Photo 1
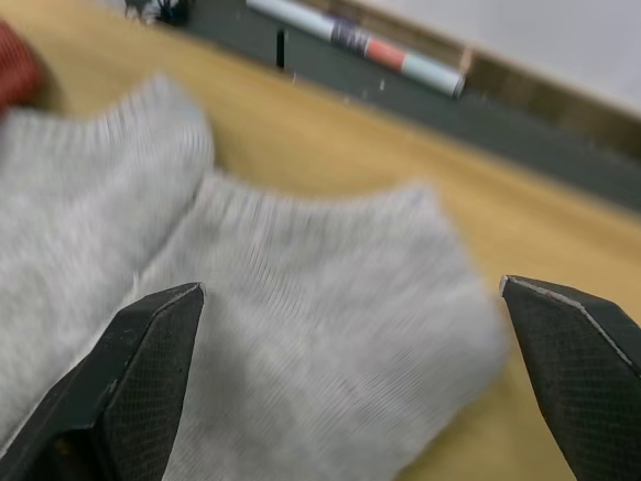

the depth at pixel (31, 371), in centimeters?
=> 10.1 cm
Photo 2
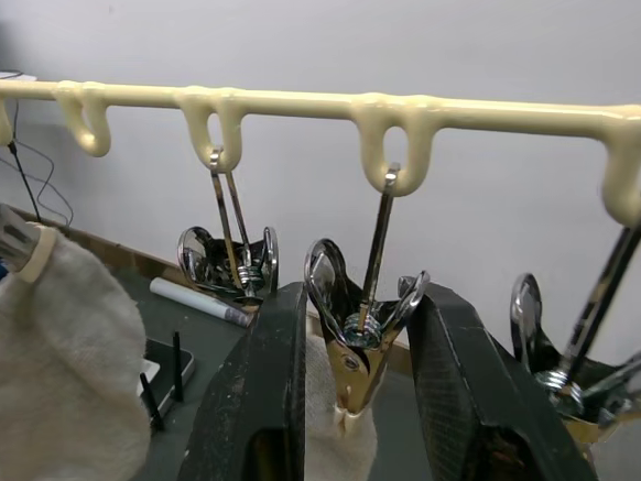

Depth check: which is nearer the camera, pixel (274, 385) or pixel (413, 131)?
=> pixel (274, 385)
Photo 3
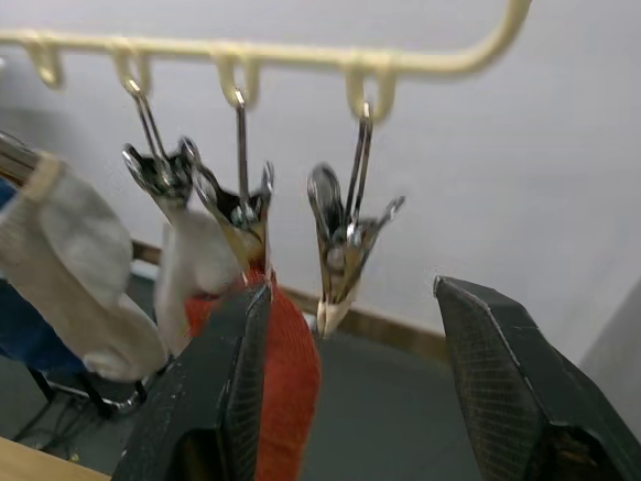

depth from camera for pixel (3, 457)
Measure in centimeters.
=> 28.8 cm
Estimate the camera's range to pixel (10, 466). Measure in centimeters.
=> 28.5 cm
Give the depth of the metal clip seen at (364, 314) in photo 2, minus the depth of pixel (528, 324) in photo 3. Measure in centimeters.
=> 2.3 cm
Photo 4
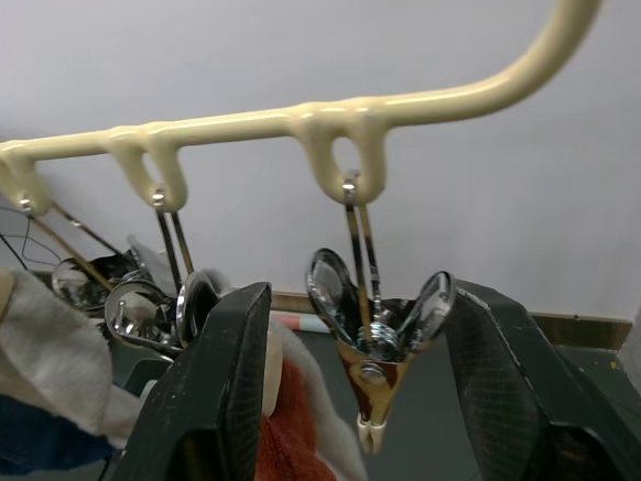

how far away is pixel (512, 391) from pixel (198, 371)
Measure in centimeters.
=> 5.0 cm
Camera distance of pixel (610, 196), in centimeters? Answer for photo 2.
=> 8.3 cm
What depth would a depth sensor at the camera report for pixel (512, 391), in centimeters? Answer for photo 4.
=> 6.7 cm
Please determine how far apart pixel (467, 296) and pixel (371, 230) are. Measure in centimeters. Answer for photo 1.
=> 3.2 cm
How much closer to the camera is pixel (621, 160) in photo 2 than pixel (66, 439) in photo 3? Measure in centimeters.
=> 82.1 cm
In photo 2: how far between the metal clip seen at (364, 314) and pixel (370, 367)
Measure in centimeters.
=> 1.6 cm
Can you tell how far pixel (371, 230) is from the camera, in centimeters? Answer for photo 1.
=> 12.5 cm
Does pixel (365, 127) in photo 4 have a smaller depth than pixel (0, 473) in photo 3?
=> yes
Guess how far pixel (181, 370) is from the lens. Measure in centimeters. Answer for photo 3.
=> 6.8 cm
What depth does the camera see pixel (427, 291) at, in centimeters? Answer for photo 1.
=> 11.4 cm
